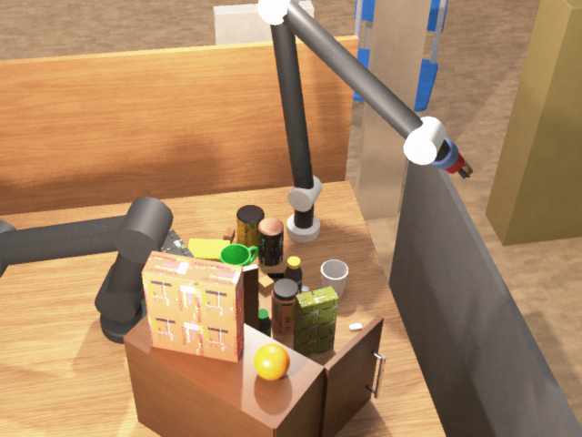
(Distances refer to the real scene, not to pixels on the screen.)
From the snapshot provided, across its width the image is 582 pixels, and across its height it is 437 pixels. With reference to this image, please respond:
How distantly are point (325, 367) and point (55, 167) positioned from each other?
3.663 feet

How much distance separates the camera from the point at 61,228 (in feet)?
5.622

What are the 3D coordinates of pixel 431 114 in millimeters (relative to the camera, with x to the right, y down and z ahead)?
(758, -562, 4270)

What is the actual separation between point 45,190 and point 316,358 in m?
0.964

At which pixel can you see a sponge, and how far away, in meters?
[207, 248], 2.103 meters

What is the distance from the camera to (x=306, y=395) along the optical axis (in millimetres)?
1487

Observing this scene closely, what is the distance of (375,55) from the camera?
303.7cm

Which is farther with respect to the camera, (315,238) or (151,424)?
(315,238)

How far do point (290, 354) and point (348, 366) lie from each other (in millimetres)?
131

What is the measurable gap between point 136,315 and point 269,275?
0.362m

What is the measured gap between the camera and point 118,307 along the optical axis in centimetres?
181.5

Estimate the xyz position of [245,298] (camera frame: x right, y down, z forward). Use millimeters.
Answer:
(-100, 176, 1750)

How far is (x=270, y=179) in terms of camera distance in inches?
95.20

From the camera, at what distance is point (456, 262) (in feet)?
6.787

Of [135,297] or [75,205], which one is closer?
[135,297]

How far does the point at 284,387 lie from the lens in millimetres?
1474

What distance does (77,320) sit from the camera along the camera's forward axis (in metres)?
1.943

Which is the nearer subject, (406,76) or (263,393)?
(263,393)
